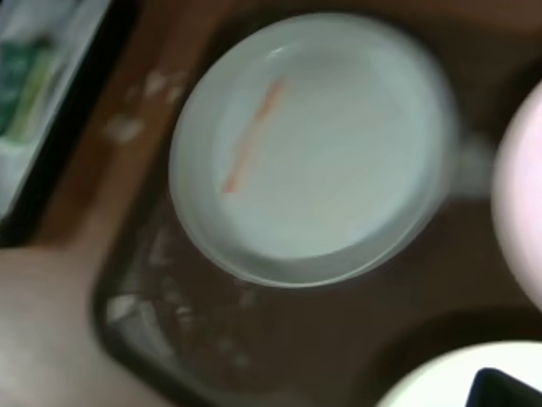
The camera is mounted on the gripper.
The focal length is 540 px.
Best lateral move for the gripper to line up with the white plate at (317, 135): right.
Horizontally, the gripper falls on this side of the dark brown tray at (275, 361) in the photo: left
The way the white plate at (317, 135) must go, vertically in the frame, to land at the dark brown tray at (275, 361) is down.
